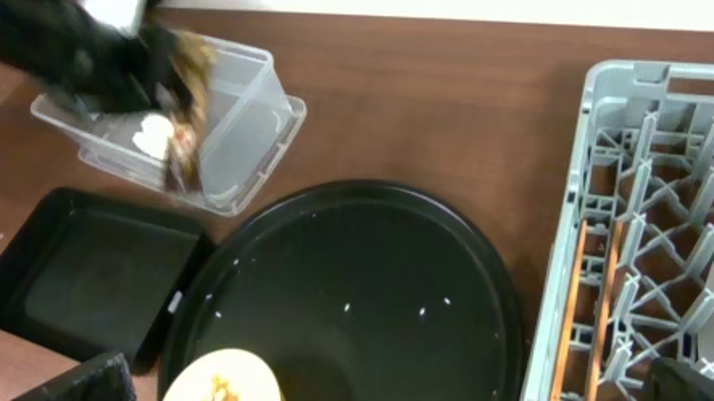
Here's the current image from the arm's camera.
depth from camera for the surface at (x=406, y=92)
Answer: About 68.0 centimetres
What is the depth value of the surface at (x=379, y=211)?
Answer: About 58.8 centimetres
Estimate the distance from the camera to the surface at (x=605, y=334).
Answer: About 43.9 centimetres
What's the camera's distance to the surface at (x=247, y=81)?
Answer: About 69.4 centimetres
Does the surface at (x=415, y=152) fall at a range of less than 90 centimetres from the camera?
Answer: Yes
Which is more close to camera, the surface at (x=28, y=205) or the surface at (x=311, y=324)?
Answer: The surface at (x=311, y=324)
